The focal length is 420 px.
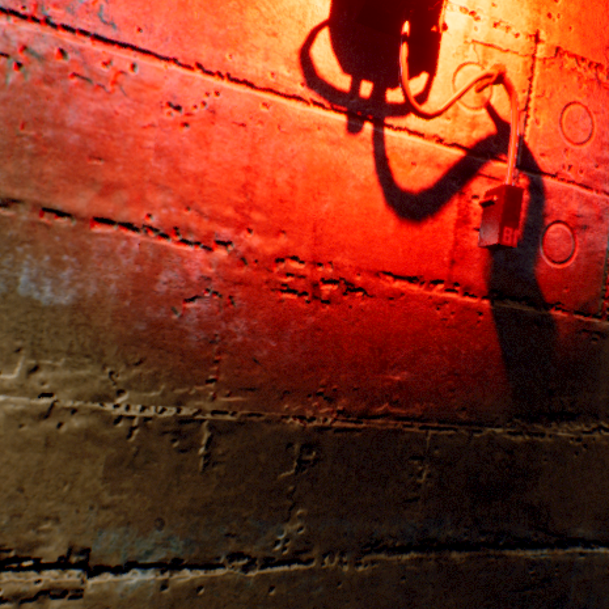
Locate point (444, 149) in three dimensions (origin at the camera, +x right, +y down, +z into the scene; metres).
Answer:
(0.34, -0.37, 0.98)

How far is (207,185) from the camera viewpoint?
0.87 meters

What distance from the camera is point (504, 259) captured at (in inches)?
40.1

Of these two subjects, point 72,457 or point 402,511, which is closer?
point 72,457

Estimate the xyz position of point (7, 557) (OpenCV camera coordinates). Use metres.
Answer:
(-0.53, 0.45, 0.81)

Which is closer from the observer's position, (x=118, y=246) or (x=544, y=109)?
(x=118, y=246)

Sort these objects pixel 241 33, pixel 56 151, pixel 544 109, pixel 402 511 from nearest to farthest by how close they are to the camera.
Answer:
pixel 56 151 < pixel 241 33 < pixel 402 511 < pixel 544 109

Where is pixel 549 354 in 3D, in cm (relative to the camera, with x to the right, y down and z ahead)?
(65, 13, 105)

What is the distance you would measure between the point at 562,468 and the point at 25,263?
133 cm

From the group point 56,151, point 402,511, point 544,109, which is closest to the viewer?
point 56,151

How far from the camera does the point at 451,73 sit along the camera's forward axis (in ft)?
3.21

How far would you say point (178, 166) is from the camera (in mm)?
859

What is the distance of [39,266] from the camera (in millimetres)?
814

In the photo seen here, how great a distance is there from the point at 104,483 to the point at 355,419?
512 millimetres

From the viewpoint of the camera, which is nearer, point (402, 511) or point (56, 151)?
point (56, 151)

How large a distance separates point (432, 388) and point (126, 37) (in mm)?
966

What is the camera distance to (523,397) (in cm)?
104

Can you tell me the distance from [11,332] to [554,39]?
141cm

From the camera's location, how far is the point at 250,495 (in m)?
0.90

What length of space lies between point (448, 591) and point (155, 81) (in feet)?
4.32

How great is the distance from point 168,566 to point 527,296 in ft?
3.35

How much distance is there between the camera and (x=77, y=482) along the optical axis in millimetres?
831

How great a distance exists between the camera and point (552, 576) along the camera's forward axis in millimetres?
1064
